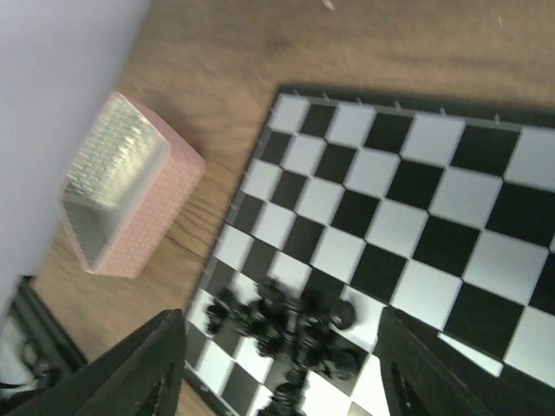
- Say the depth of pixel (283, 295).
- 9.8 inches
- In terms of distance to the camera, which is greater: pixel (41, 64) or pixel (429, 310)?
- pixel (41, 64)
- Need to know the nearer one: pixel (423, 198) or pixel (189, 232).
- pixel (423, 198)
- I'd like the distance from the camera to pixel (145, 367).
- 2.8 inches
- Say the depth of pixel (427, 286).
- 8.0 inches
